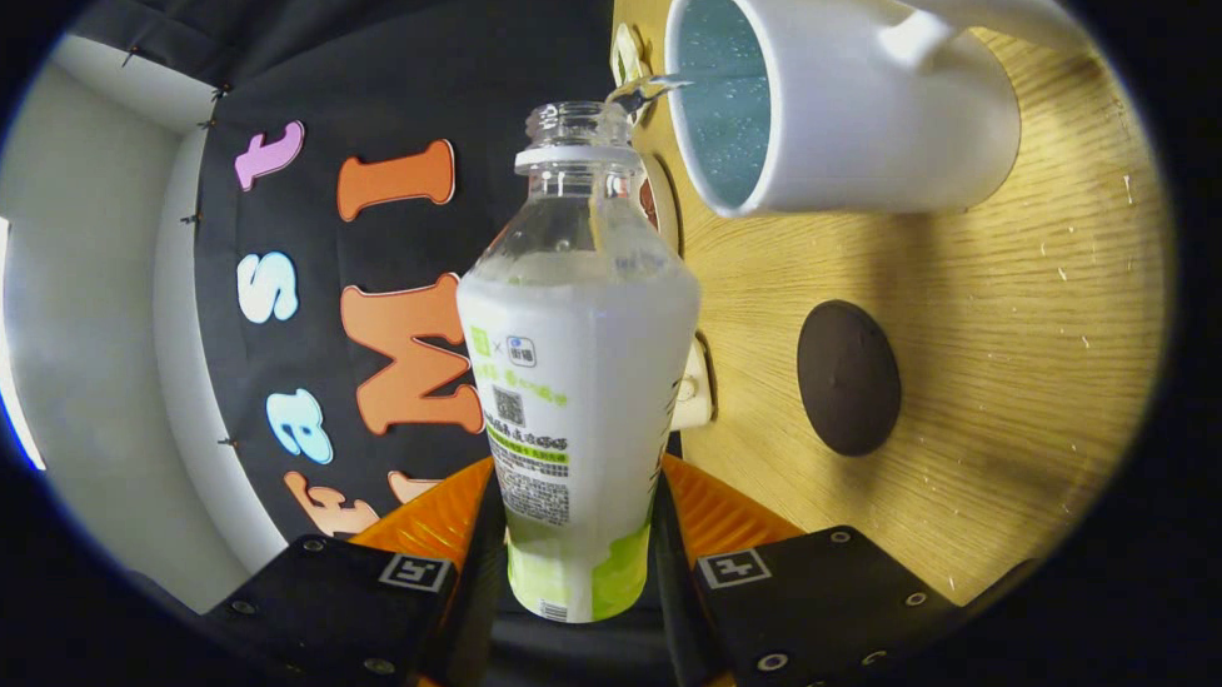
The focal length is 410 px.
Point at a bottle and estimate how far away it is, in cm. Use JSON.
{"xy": [580, 288], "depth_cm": 7.9}
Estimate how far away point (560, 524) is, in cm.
9.7
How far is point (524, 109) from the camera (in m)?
0.743
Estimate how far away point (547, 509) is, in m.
0.096
